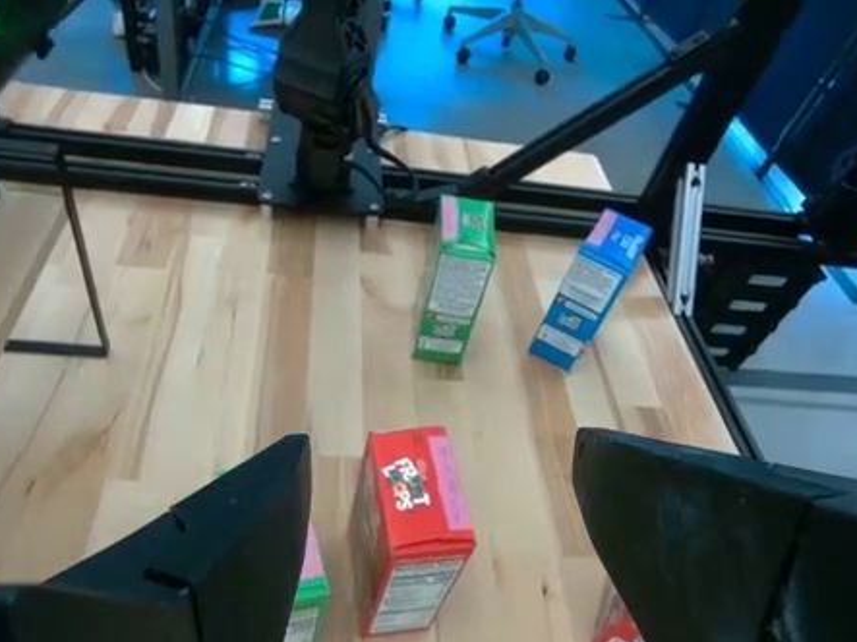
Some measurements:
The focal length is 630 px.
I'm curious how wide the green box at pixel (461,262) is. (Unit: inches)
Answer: The physical width of the green box at pixel (461,262) comes out to 1.8 in.
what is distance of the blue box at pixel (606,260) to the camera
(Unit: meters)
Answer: The distance from the camera to the blue box at pixel (606,260) is 0.485 m.
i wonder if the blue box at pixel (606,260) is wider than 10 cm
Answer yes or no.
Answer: No
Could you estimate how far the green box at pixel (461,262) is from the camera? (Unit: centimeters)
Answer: In camera coordinates, the green box at pixel (461,262) has a depth of 46.1 cm.
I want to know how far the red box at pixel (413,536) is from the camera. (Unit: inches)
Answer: From the viewpoint of this photo, the red box at pixel (413,536) is 11.9 in away.
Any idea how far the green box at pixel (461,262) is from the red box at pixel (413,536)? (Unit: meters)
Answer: Straight-line distance, the green box at pixel (461,262) to the red box at pixel (413,536): 0.227 m.
